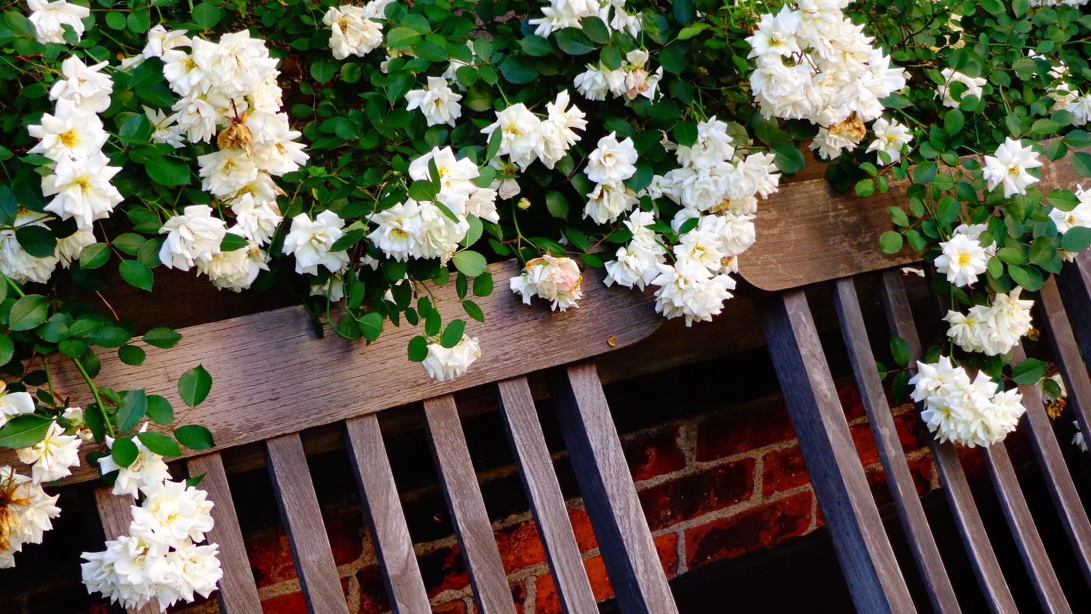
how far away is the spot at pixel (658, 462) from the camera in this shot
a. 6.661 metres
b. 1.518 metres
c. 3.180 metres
b

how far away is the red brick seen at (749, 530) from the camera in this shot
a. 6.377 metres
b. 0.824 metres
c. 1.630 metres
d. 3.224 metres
c

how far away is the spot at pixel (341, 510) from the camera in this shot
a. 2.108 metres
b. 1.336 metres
b

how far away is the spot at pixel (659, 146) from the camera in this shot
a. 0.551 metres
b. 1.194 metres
b

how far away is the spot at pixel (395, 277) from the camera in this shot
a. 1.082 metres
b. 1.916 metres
a

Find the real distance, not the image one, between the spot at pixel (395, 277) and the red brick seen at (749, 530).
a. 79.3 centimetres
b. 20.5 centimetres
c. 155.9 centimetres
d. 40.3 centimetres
a

